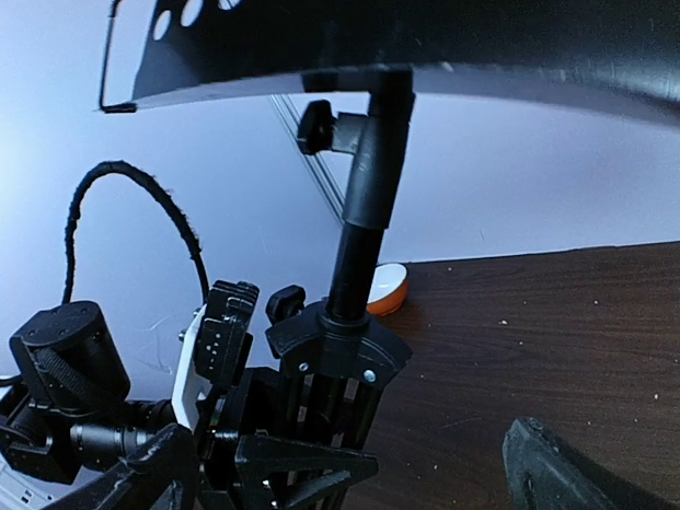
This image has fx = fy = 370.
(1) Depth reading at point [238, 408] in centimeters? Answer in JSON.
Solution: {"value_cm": 20.4}
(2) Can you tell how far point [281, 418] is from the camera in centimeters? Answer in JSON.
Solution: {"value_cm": 19.2}
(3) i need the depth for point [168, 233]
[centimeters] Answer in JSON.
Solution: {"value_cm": 60.7}
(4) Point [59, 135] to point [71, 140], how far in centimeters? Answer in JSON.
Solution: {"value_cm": 2.5}
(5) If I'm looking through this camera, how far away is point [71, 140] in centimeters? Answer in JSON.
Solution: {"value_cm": 48.6}
